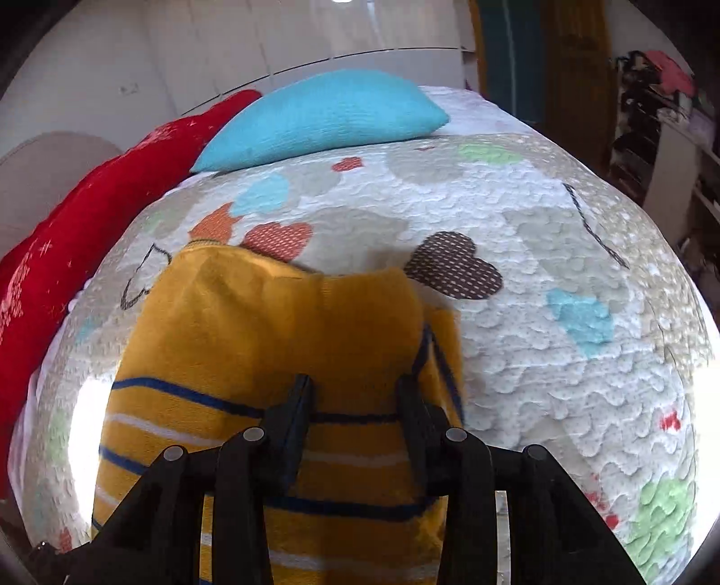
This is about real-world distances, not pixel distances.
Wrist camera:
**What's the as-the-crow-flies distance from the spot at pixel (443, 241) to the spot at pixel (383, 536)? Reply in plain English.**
Somewhere around 8.1 inches.

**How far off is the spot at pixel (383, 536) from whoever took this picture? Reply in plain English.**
3.1 inches or so.

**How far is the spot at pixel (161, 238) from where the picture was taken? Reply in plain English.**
13.9 inches or so.

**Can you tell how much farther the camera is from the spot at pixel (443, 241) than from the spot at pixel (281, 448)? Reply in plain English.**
Approximately 5.6 inches.

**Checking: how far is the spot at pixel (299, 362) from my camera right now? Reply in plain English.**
The depth is 5.0 inches.

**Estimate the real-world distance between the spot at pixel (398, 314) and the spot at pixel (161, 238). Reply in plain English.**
Approximately 16.4 inches.

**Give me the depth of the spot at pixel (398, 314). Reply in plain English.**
About 4.9 inches from the camera.

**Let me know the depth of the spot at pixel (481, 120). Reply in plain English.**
17.6 inches or so.

